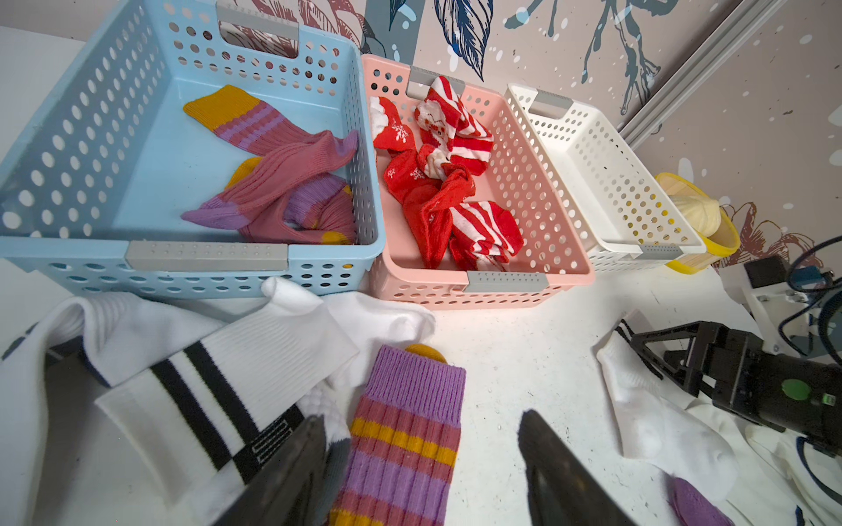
Query: Starting from the middle of the photo, should the arm slide left or right to avoid the blue basket at pixel [109, 163]?
Result: Right
Query: If the goal is to get the blue basket at pixel [109, 163] farther from the photo's vertical midline, should I tap its right or left side?
Result: Right
